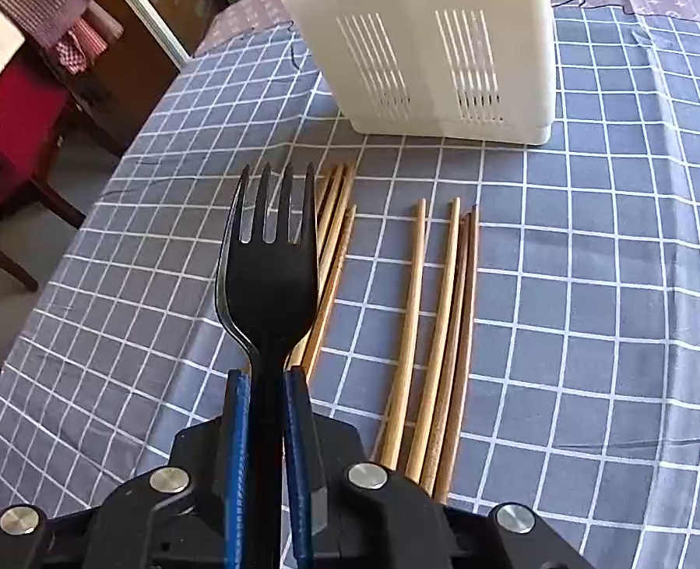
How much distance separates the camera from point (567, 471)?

Looks like 178 millimetres.

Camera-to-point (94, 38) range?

1100 millimetres or so.

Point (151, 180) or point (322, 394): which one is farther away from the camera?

It would be point (151, 180).

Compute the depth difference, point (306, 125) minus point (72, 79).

Around -909 millimetres, I think.

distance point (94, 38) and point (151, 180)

Roughly 1114 millimetres in a straight line.

